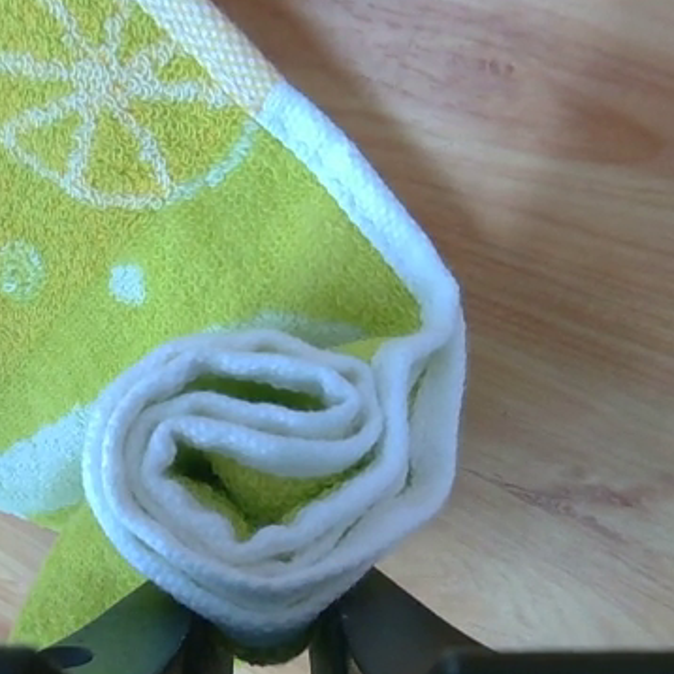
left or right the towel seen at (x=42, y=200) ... left
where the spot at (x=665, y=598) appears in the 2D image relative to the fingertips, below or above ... below
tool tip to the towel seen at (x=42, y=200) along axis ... 0.03 m
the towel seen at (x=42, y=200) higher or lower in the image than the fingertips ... higher
